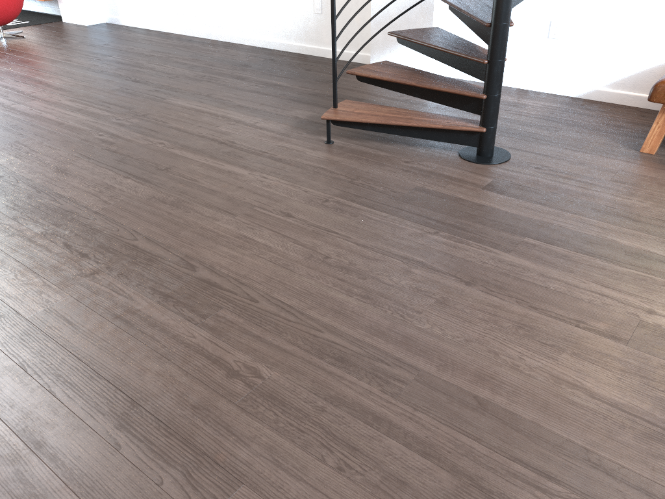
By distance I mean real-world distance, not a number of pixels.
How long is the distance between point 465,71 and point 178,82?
2.75 m

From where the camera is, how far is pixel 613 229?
2625mm

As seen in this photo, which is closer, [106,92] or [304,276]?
[304,276]

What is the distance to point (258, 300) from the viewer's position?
222cm

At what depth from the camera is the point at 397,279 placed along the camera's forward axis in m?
2.32

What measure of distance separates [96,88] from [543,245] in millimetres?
4044

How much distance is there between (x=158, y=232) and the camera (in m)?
2.70

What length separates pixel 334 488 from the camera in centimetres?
149

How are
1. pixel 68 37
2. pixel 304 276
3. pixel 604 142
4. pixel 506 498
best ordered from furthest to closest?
pixel 68 37
pixel 604 142
pixel 304 276
pixel 506 498

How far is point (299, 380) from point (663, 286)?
4.82ft

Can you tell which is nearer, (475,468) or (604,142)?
(475,468)

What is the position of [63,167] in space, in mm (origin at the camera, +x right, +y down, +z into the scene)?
(-1590, -483, 3410)

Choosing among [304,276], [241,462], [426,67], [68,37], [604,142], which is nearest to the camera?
[241,462]

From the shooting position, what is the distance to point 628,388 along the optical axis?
177 cm

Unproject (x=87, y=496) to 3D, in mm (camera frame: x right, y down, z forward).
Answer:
(-634, 639, 1493)

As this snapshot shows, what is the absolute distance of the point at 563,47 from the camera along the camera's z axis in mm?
4288

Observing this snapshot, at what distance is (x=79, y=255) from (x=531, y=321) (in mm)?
1902

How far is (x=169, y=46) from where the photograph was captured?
250 inches

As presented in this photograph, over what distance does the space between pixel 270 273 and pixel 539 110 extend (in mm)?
2681

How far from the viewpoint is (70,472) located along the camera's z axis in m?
1.56

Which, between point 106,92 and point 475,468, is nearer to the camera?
point 475,468

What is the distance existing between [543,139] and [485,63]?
30.3 inches

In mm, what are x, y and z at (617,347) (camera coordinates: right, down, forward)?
(959, 330, 1934)
